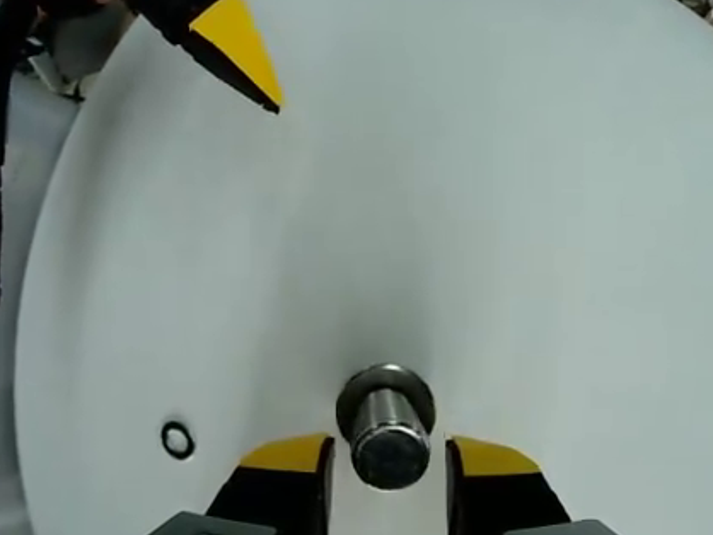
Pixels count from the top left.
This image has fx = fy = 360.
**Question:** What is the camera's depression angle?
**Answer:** ~79°

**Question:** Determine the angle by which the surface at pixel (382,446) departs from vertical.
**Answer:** ~88°

